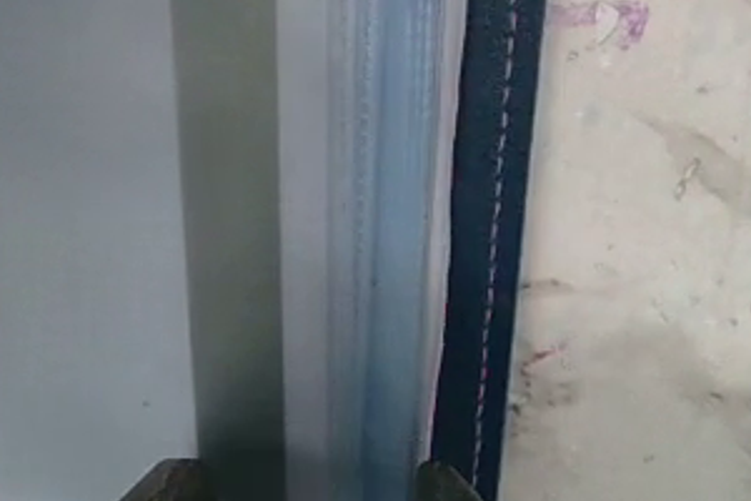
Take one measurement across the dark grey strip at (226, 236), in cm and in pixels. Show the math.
Physical size: about 1.3 cm
Endpoints: (186, 237), (281, 235)
Size in the image = sqrt((281 - 186)^2 + (237 - 235)^2) = 95 px
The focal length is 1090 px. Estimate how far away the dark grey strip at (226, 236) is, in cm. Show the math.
Distance = focal length * physical size / size in the image = 1090 * 1.3 / 95 = 14.9 cm
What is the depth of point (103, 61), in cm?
13.9
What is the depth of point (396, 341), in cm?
14.9
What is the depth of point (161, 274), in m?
0.148
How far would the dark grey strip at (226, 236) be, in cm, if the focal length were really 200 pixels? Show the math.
Distance = focal length * physical size / size in the image = 200 * 1.3 / 95 = 2.7 cm
